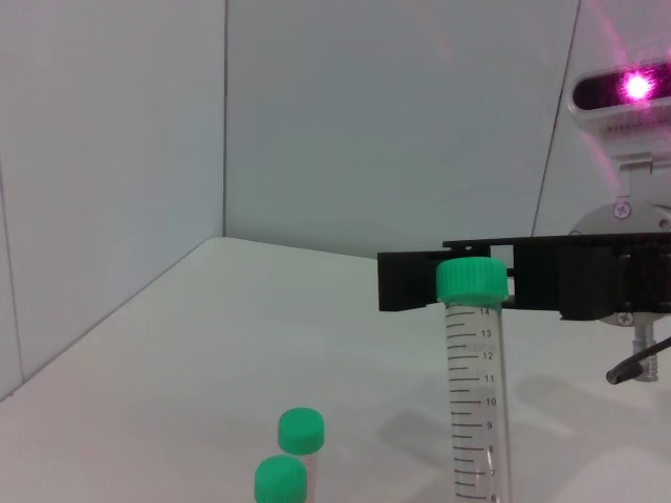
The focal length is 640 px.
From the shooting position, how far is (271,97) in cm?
72.7

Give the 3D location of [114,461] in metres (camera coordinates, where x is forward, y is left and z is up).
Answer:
(0.414, 0.137, -0.134)

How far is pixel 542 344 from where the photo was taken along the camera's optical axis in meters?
0.608

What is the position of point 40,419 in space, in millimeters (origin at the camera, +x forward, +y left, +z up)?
(445, 199, -114)

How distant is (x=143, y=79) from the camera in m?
0.561

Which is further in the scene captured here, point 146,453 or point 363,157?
point 363,157

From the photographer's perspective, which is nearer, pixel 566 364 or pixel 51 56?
pixel 51 56

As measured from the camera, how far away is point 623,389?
547 millimetres

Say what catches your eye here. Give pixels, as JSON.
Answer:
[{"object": "test tube", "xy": [477, 399]}]

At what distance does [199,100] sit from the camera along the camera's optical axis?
0.673 meters

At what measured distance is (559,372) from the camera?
1.849 ft

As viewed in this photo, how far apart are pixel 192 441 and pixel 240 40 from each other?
45.6cm

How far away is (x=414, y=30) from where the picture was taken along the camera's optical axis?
0.666 meters

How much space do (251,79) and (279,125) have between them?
59mm

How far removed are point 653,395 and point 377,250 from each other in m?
0.333

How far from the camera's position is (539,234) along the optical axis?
0.717 m

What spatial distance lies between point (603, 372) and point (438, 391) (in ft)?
0.532

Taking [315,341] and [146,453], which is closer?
[146,453]
